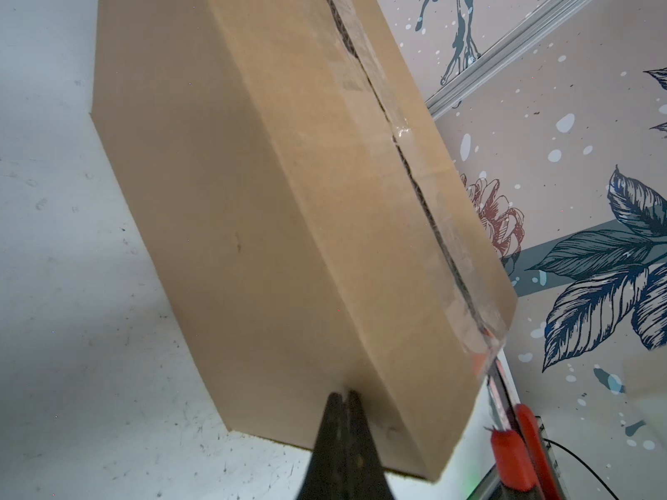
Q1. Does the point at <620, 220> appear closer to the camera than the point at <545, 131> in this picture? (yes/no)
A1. yes

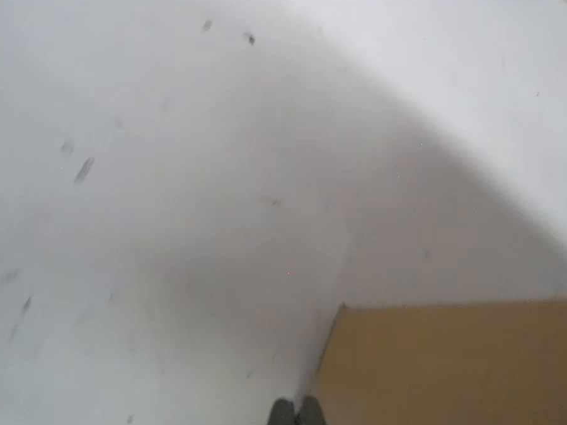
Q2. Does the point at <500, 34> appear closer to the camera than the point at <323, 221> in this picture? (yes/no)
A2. no

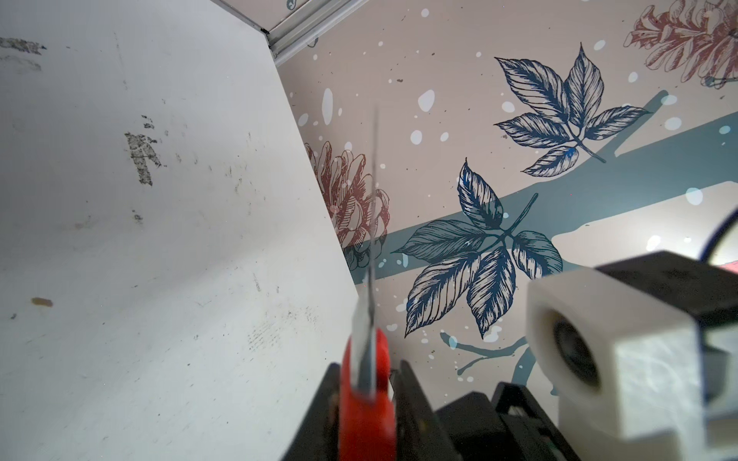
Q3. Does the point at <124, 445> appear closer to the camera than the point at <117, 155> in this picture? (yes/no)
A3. yes

